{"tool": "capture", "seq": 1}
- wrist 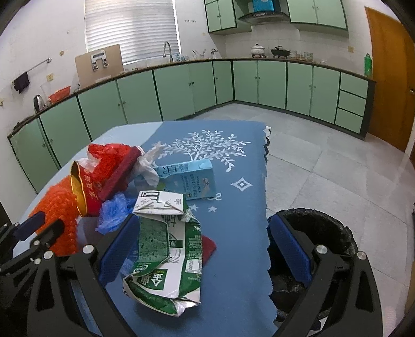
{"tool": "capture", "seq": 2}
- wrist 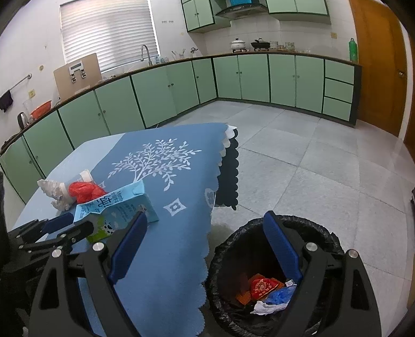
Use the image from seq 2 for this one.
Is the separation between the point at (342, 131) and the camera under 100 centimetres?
no
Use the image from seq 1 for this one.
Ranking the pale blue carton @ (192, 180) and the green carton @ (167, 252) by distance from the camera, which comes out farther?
the pale blue carton
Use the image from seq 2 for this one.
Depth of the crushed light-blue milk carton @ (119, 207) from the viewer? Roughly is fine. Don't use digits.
seventeen centimetres
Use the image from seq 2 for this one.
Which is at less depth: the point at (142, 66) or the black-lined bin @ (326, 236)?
the black-lined bin @ (326, 236)
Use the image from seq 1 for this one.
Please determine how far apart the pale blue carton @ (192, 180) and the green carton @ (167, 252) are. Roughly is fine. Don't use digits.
eleven centimetres
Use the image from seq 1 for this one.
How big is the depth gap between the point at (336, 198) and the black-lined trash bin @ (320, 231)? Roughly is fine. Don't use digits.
thirty-eight centimetres
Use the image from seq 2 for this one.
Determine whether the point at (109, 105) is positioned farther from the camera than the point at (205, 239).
yes
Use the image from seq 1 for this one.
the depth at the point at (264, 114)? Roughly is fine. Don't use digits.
two hundred two centimetres
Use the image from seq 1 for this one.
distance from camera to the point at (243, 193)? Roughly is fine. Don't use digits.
twenty-four centimetres
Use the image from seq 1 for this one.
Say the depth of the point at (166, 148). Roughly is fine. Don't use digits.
thirty-eight centimetres
